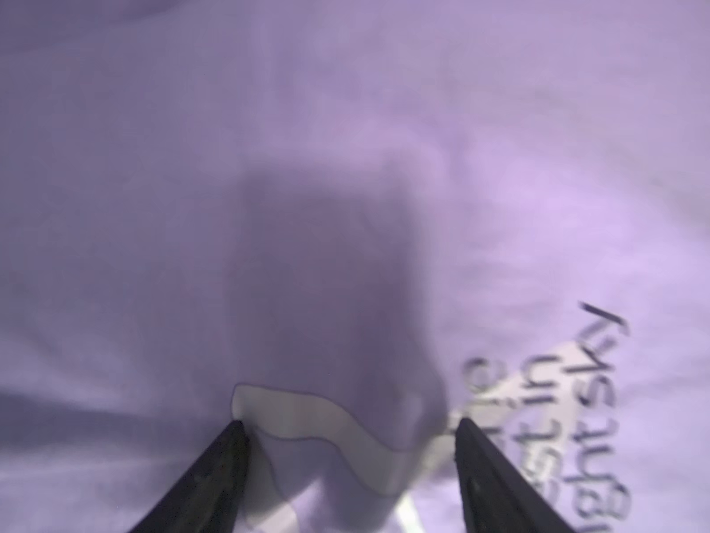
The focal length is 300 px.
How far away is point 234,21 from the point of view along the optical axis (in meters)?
0.09

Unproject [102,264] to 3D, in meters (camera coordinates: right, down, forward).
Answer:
(-0.077, -0.001, 0.089)

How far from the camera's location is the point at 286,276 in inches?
3.75

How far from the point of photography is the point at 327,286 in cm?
9.7

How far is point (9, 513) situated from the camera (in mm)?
90

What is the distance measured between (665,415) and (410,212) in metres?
0.12

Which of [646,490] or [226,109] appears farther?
[646,490]

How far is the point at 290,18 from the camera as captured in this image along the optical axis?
91 millimetres

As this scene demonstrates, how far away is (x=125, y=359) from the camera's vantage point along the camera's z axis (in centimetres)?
9.1

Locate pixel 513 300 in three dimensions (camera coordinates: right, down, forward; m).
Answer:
(0.054, 0.011, 0.103)

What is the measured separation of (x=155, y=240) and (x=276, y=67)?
0.06 meters

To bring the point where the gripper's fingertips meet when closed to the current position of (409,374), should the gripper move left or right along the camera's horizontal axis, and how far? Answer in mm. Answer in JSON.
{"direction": "right", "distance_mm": 21}

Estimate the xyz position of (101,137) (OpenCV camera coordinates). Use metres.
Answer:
(-0.076, -0.036, 0.088)

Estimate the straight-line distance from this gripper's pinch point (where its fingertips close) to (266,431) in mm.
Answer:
27

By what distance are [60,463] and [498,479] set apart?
0.416 feet

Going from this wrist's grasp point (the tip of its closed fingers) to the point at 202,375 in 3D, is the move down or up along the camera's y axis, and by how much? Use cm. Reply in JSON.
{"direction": "up", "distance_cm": 1.9}

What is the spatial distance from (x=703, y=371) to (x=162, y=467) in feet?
0.63

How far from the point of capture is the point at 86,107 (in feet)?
0.29

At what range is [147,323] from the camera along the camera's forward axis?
0.09 metres

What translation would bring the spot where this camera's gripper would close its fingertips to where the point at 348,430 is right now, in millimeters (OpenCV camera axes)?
(0, 0, 6)

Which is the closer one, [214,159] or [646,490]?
[214,159]

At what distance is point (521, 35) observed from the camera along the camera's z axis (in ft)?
0.33

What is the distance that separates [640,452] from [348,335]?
0.12 metres

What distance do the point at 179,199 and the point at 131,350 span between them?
46 millimetres
